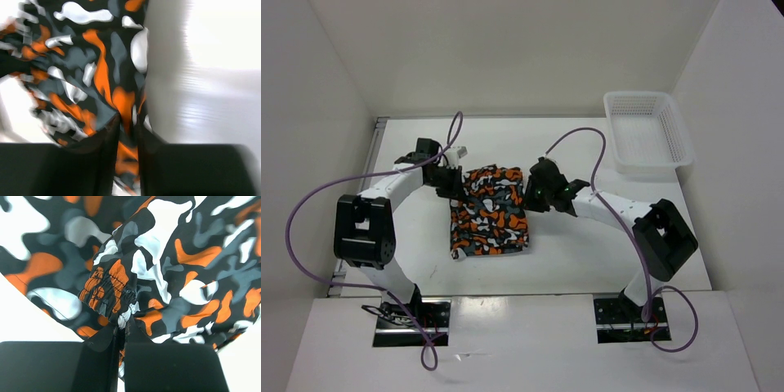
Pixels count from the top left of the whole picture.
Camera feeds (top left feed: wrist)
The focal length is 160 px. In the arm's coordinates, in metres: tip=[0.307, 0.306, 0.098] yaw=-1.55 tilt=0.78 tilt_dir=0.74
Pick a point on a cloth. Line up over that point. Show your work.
Cloth: pixel (123, 106)
Spot straight below the gripper: (162, 96)
Error right in the image ≈ 0.005 m, ignoring height (the point only appears left of the landing spot because of the viewpoint)
Error up in the image ≈ 0.017 m, ignoring height (the point only appears below the landing spot because of the viewpoint)
Image right, in the arm's axes = (cos(yaw), sin(yaw)) = (cos(-1.55), sin(-1.55)) = (0.021, -1.000)
Image up, in the arm's axes = (-sin(yaw), cos(yaw)) = (1.000, 0.021)
Move = error right × image right + error up × image up = 0.005 × (0.021, -1.000) + 0.017 × (1.000, 0.021) = (0.017, -0.005) m
Goal = tip + move = (0.307, 0.306) + (0.017, -0.005) = (0.324, 0.301) m
Distance to move = √(0.017² + (-0.005)²) = 0.018 m
Already lined up (within 0.02 m)? 0.018 < 0.02, so yes
